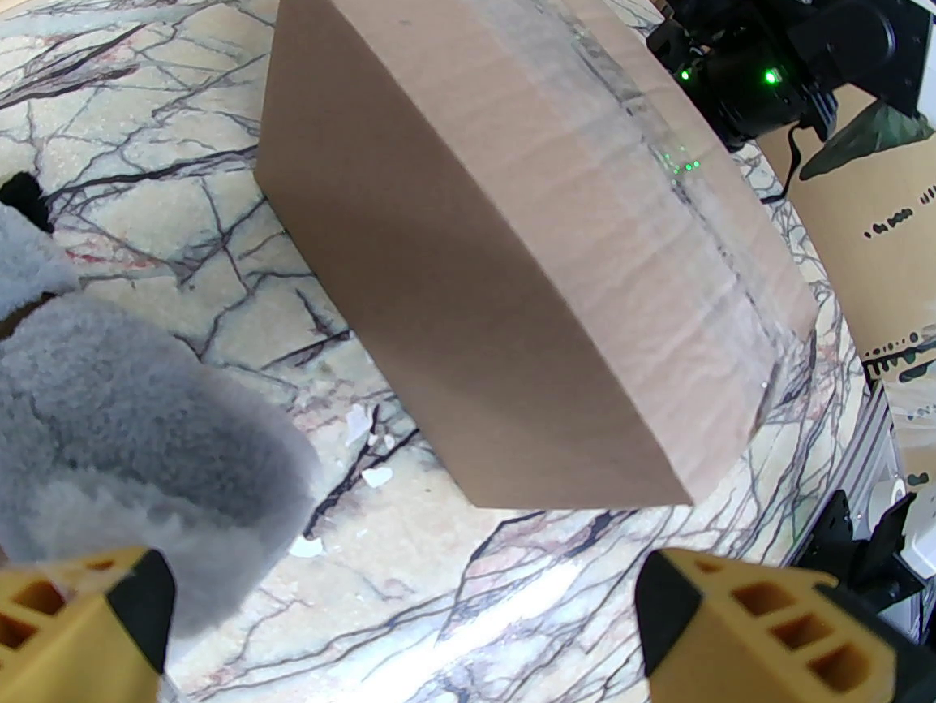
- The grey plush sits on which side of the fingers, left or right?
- Measured against the claw, the grey plush lies left.
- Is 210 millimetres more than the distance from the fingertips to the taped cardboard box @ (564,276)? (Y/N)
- Y
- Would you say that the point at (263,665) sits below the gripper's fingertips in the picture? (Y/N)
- Y.
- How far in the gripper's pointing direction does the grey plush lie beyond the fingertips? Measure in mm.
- Looking down the gripper's axis, the fingertips are behind the grey plush by 41 millimetres.
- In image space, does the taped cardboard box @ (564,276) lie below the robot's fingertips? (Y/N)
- N.
